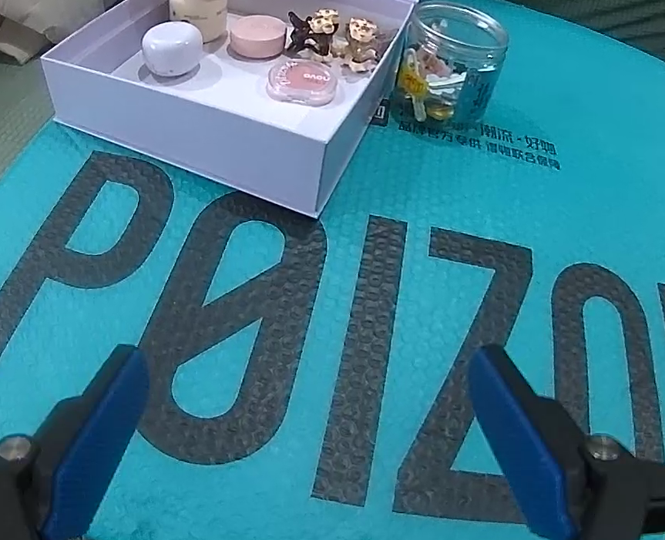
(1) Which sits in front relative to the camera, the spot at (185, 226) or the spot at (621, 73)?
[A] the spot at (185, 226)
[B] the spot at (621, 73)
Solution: [A] the spot at (185, 226)
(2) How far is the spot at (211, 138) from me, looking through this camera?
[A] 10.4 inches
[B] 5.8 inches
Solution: [A] 10.4 inches
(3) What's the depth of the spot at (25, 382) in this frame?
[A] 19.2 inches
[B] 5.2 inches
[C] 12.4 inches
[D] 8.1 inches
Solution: [D] 8.1 inches
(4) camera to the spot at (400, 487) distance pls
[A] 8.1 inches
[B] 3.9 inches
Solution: [A] 8.1 inches
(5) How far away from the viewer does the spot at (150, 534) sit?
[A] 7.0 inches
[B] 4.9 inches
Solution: [A] 7.0 inches
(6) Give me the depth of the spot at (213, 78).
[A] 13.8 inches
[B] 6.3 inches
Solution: [A] 13.8 inches
